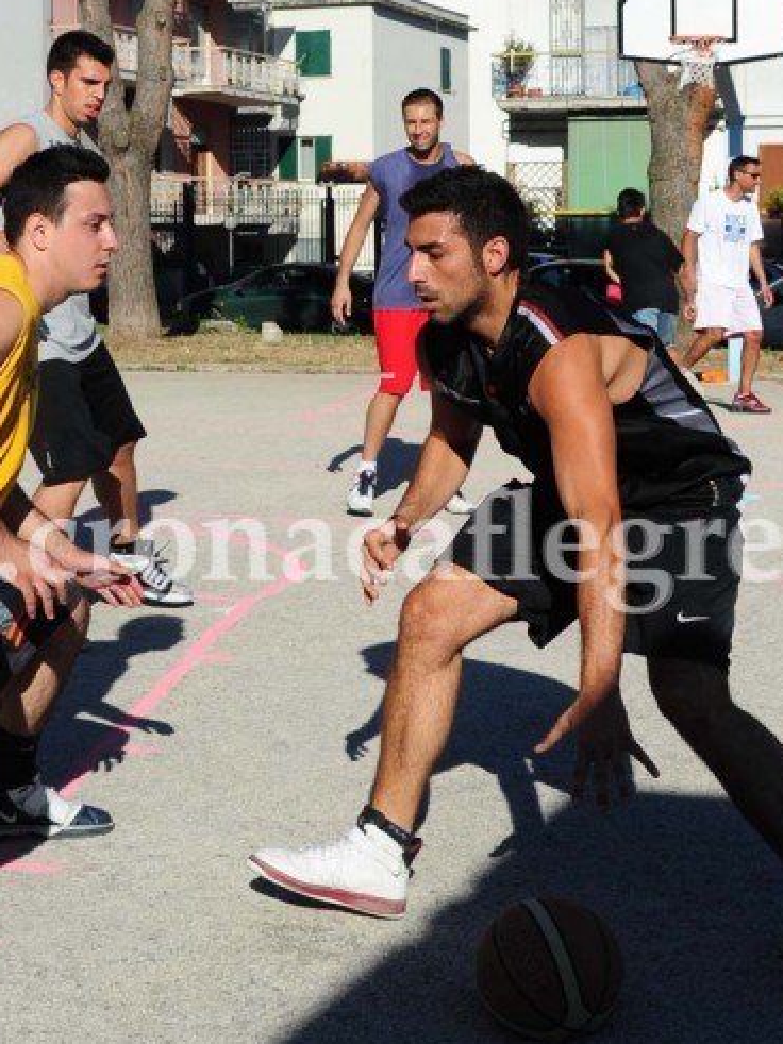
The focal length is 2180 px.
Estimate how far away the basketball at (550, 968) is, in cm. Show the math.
Opposite edges: (476, 968), (624, 968)
Actual size ≈ 29.2 cm
Size in the image = 624 − 476 = 148 px
Depth = focal length × actual size ÷ size in the image = 2180 × 29.2 ÷ 148 = 430.1 cm
